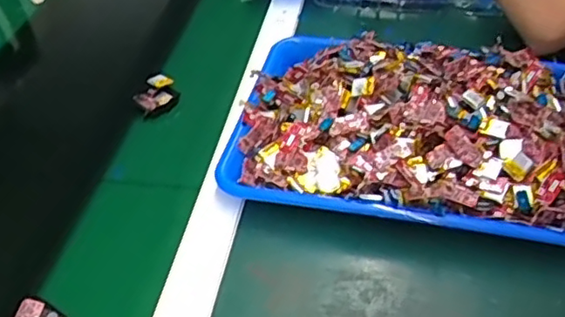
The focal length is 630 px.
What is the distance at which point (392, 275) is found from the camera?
0.481 m

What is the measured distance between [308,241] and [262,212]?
45 millimetres

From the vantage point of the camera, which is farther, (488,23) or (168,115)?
(488,23)

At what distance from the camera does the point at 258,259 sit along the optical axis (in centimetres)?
49.4

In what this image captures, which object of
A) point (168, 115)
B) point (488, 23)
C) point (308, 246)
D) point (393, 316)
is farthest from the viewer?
point (488, 23)

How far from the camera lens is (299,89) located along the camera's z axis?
0.595 m

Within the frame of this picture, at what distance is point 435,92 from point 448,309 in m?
0.201

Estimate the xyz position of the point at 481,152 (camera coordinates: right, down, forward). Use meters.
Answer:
(0.157, -0.004, 0.492)

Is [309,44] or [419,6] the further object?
[419,6]

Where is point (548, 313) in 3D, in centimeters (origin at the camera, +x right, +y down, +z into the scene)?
(19.2, 11.2, 44.8)

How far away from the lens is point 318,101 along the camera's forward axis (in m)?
0.570

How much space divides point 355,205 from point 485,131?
0.120 meters

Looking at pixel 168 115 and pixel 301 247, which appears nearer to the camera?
pixel 301 247

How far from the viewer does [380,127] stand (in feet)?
1.776

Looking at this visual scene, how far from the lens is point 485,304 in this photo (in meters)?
0.458

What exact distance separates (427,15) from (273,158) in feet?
1.166

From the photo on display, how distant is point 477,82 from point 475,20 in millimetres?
234

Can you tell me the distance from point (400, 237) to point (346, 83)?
162 millimetres

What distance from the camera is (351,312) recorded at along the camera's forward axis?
1.504 ft

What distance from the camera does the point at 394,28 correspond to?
2.587 ft

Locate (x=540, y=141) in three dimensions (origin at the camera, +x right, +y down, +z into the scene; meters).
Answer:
(0.208, -0.014, 0.503)

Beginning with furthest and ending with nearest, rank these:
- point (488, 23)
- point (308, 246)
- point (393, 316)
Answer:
1. point (488, 23)
2. point (308, 246)
3. point (393, 316)

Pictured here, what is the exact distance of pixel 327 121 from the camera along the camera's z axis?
1.760 feet
